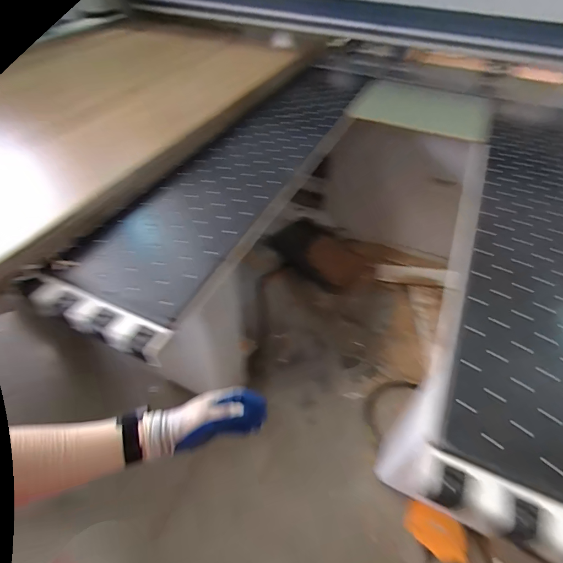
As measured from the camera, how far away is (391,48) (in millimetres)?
2106

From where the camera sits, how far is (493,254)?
964 mm

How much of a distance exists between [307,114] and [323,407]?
1.399m

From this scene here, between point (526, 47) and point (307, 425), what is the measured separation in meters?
2.287

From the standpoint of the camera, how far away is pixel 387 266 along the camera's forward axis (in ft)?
7.736

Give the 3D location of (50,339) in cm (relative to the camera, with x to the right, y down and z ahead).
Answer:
(-116.9, 29.5, 178.5)

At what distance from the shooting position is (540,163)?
135.0 centimetres

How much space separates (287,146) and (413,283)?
4.393 ft

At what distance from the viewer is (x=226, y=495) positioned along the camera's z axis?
1723mm

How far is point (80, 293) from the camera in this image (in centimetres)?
85.9

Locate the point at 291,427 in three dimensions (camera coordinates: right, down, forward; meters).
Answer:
(0.048, 0.732, 1.768)

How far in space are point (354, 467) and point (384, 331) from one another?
28.84 inches

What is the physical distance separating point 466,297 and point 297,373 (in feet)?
3.738

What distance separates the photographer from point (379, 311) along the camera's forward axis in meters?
2.088

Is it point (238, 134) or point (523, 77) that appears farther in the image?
point (523, 77)

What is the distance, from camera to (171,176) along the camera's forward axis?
50.61 inches

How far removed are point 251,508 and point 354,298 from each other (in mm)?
1253

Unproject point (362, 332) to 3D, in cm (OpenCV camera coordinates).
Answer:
(46.4, 29.1, 201.0)

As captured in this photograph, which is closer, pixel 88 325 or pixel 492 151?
pixel 88 325

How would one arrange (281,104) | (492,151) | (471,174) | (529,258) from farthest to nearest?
(281,104)
(492,151)
(471,174)
(529,258)

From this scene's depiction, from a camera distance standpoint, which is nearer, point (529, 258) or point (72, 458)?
point (72, 458)

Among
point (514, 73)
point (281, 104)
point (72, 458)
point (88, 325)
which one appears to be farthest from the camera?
point (514, 73)

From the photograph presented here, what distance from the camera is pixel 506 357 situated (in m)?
0.748
